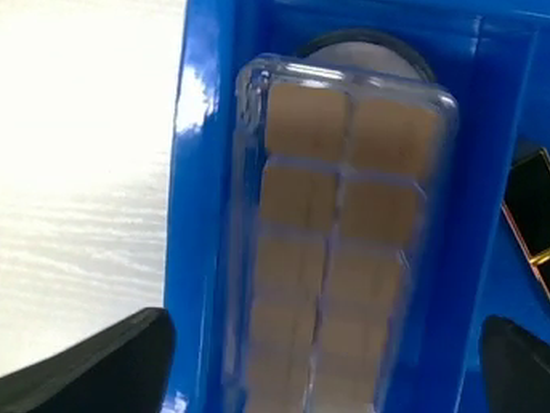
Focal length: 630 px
Question: I'm checking: pixel (71,98) further than 5 inches from the camera?
A. Yes B. No
Answer: A

Question: Depth estimate for pixel (281,332), please.
A. 7.7 inches B. 4.9 inches
Answer: A

Question: i need the depth for pixel (231,157)
A. 2.0 inches B. 12.5 inches C. 6.8 inches D. 3.7 inches
Answer: C

Question: Pixel (88,144) or pixel (97,404), farther from camera?
A. pixel (88,144) B. pixel (97,404)
Answer: A

Question: Would you say pixel (302,308) is behind pixel (79,106), depth-wise, from the camera's view?
A. Yes B. No
Answer: B

Question: Estimate, in the real 3D scene, the distance from pixel (302,308) to pixel (281,332). (Unit: inches)
Answer: 0.4 inches

